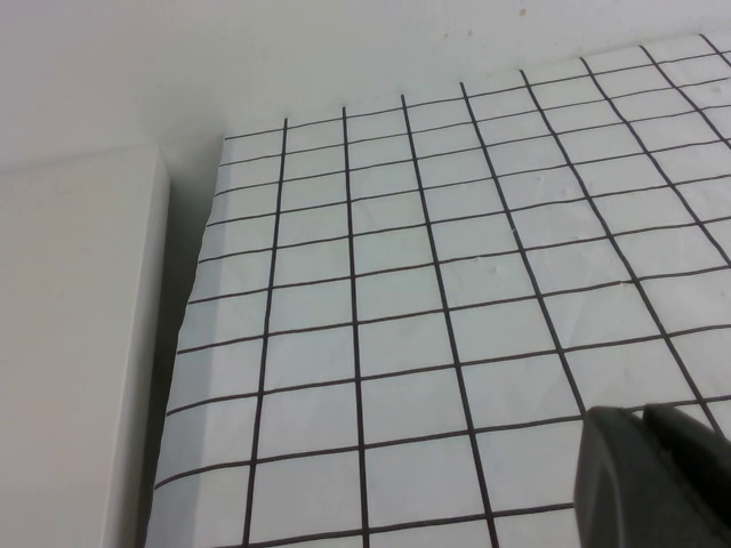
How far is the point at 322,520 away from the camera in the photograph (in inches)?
11.23

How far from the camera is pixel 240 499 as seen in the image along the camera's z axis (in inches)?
11.77

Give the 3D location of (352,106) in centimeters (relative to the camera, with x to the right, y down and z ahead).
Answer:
(-0.7, -14.6, 57.1)

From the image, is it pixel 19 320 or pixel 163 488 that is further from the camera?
pixel 19 320

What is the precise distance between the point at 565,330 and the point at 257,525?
6.78 inches

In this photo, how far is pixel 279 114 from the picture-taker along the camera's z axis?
574mm

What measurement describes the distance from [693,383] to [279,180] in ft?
1.007

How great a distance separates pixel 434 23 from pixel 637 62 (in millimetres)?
161

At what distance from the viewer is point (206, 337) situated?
0.383 metres

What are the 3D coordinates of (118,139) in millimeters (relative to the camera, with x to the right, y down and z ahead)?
(-201, -119, 575)

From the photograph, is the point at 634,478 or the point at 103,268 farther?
the point at 103,268

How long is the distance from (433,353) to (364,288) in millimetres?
67

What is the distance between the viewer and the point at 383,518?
0.922ft

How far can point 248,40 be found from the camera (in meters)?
0.533

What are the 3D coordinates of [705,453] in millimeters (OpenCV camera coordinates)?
(46, 23, 92)

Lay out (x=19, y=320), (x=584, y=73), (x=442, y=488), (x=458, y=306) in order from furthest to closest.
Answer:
(x=584, y=73), (x=19, y=320), (x=458, y=306), (x=442, y=488)

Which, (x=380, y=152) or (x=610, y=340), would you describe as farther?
(x=380, y=152)

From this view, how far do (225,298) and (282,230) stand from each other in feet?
0.226

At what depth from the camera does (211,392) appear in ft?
1.148

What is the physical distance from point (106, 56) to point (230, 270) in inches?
8.79

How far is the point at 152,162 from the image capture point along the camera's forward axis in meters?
0.559

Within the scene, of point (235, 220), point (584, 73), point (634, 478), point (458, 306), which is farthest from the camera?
point (584, 73)

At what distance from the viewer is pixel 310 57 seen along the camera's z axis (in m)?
0.546
